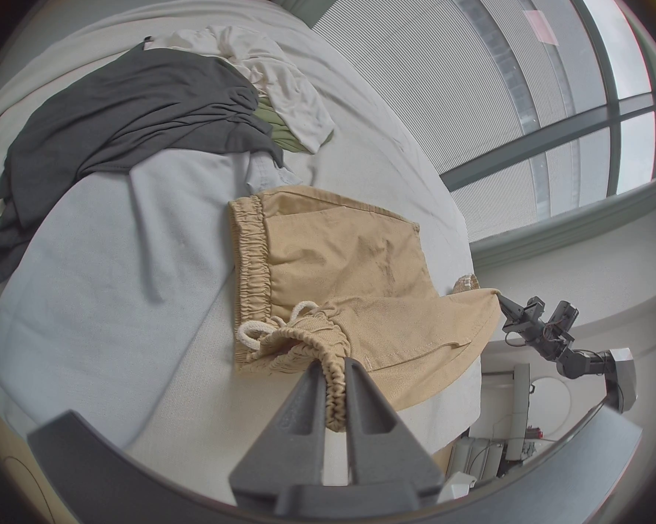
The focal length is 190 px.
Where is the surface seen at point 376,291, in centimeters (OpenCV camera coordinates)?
(7.8, 4.7, 30.1)

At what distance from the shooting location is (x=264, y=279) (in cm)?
17.4

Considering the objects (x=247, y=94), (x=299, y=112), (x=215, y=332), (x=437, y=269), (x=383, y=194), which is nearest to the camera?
(x=215, y=332)

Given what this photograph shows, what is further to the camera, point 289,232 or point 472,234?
point 472,234

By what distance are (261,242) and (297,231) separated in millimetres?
54

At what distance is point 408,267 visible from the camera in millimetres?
402

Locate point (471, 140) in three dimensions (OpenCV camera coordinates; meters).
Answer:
(0.967, -0.819, 0.957)

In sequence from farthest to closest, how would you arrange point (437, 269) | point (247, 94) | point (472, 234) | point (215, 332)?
point (472, 234) > point (437, 269) > point (247, 94) > point (215, 332)

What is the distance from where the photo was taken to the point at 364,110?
0.52m

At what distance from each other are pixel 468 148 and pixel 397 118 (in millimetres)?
627

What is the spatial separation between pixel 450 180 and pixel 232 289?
61.26 inches

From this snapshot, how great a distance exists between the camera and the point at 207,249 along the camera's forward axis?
0.16m

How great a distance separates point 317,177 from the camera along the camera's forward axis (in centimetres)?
29.0

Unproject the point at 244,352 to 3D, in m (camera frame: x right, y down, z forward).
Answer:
(-0.076, 0.082, 0.157)

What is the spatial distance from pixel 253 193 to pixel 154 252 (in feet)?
0.37

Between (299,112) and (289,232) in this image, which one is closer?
(289,232)

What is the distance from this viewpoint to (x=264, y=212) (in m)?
0.18

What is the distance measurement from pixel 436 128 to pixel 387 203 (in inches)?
41.64

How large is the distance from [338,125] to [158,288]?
450 millimetres

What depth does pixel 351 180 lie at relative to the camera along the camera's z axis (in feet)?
1.16

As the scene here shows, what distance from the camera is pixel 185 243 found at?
0.14 m

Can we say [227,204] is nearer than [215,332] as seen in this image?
No

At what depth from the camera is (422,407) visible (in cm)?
33.5
